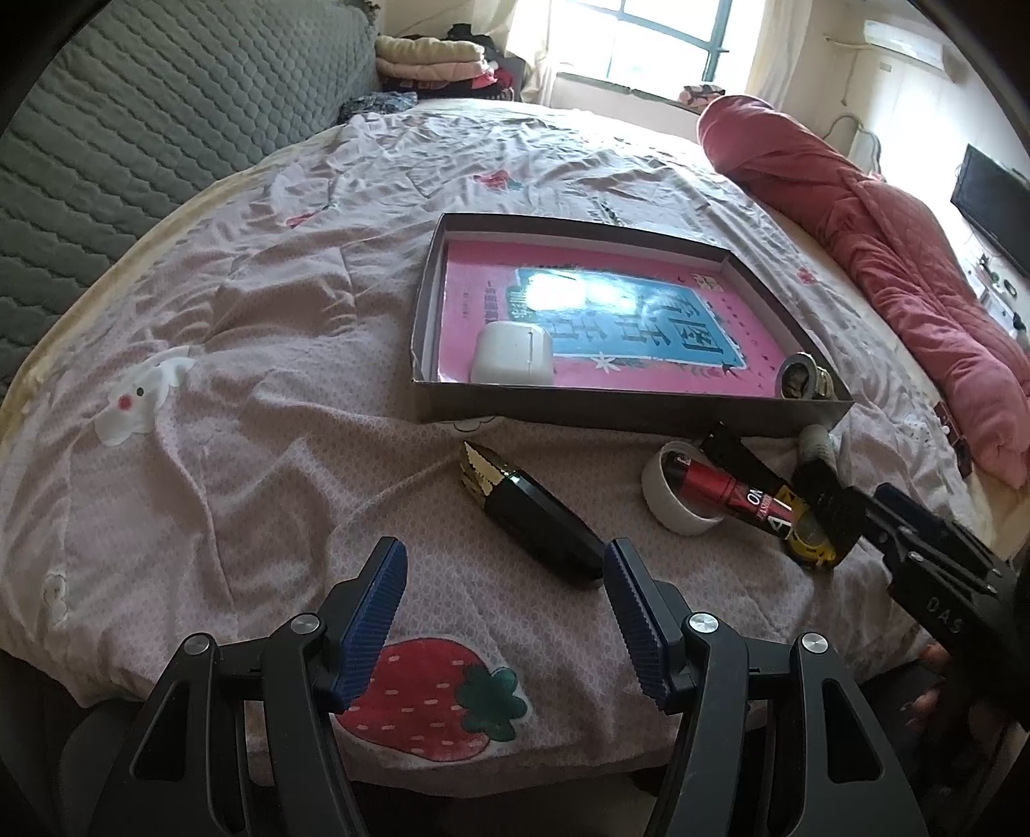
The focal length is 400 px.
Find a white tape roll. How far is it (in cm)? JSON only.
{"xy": [672, 503], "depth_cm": 17.6}
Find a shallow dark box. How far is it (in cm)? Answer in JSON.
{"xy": [579, 412], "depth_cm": 19.3}
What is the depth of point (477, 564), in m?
0.161
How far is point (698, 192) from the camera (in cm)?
53.2
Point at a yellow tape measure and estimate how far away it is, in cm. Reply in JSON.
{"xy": [814, 541], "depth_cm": 16.8}
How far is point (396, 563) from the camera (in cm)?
10.6
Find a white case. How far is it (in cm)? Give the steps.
Position in the image: (512, 354)
Edges: (474, 351), (551, 354)
Span in pixels = √((551 - 474)² + (354 - 351)²) = 77 px
Actual span ≈ 4.2 cm
Distance from the camera = focal length × actual span / span in pixels = 400 × 4.2 / 77 = 21.8 cm
